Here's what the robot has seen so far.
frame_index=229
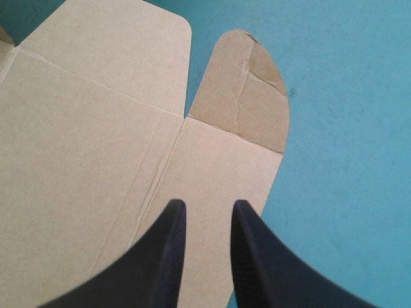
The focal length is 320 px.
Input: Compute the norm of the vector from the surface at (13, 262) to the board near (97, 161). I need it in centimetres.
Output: ~11.4 centimetres
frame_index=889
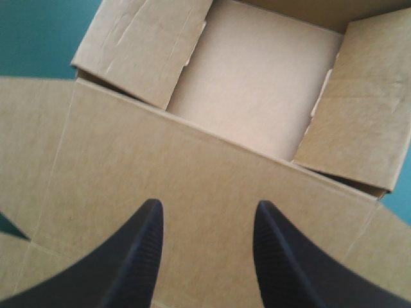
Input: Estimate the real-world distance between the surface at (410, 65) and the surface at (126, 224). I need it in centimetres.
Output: The distance is about 24.4 centimetres.
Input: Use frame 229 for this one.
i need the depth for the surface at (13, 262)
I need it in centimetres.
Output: 28.4 centimetres.
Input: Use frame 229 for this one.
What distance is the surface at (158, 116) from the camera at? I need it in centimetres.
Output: Maybe 30.7 centimetres.
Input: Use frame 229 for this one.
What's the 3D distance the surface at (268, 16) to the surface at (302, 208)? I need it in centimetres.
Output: My estimate is 19.2 centimetres.
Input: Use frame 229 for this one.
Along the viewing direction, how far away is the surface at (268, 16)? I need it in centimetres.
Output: 32.3 centimetres from the camera.
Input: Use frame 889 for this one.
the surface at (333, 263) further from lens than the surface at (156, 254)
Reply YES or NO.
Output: NO.
